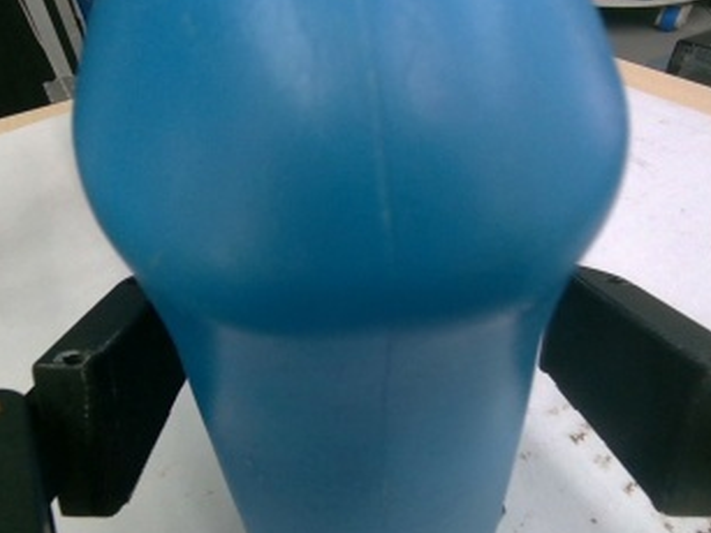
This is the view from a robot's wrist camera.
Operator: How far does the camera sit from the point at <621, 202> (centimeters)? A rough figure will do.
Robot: Roughly 30cm.
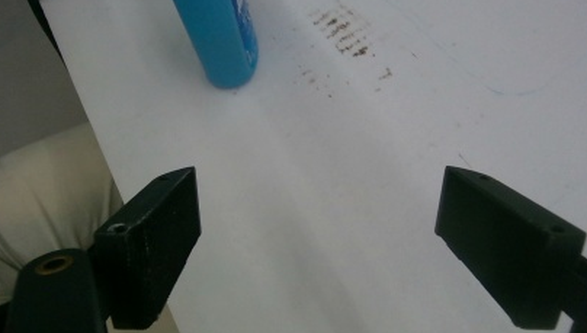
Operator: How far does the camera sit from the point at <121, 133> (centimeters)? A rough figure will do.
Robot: Roughly 27cm.
